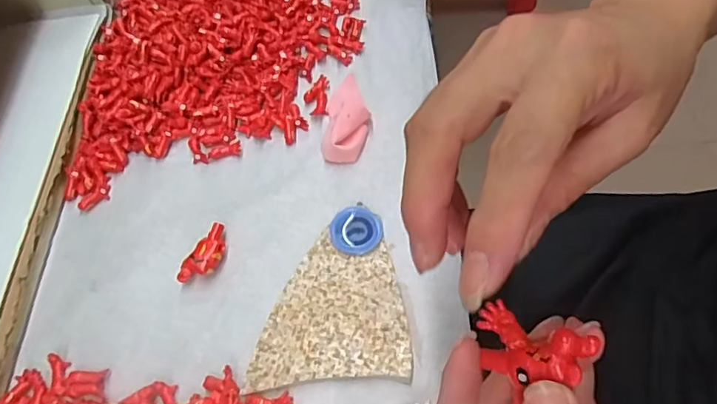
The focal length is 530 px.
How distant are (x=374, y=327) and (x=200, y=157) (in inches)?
6.47

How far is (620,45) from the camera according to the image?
0.500ft

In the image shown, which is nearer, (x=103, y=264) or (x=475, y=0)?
(x=103, y=264)

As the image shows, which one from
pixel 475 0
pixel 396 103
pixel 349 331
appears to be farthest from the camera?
pixel 475 0

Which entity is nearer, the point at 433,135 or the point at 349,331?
the point at 433,135

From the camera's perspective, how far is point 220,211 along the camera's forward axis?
33.1 cm

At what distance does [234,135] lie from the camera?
1.179 ft

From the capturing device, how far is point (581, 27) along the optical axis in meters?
0.152

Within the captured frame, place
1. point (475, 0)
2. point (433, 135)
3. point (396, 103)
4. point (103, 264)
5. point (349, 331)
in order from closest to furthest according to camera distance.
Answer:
point (433, 135)
point (349, 331)
point (103, 264)
point (396, 103)
point (475, 0)

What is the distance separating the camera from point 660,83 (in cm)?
16.5

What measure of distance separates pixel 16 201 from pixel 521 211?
322 millimetres

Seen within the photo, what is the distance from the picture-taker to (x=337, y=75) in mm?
379

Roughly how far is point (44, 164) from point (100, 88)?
65mm

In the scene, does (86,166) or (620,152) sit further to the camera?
(86,166)

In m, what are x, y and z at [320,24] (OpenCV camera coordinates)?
(-0.029, -0.132, 0.395)

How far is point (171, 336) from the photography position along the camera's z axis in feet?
0.975

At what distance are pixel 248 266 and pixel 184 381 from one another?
0.231 ft

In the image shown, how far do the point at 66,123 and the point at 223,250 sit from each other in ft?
0.494

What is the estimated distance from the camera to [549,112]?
0.140 metres

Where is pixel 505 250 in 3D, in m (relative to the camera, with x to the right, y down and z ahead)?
(0.038, 0.013, 0.138)

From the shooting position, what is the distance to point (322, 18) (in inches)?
15.64

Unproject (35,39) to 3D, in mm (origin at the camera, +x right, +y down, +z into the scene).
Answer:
(-242, -122, 399)

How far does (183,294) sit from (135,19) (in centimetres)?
22.5
